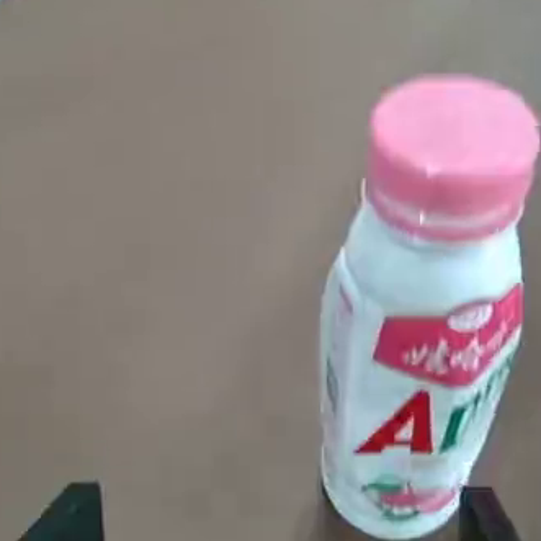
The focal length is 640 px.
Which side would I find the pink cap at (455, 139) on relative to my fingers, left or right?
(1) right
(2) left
1
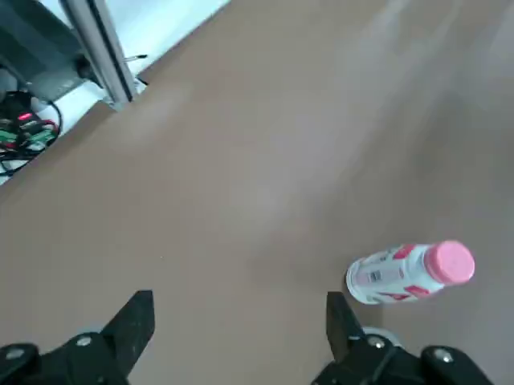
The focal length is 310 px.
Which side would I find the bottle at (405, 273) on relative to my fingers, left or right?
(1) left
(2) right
2
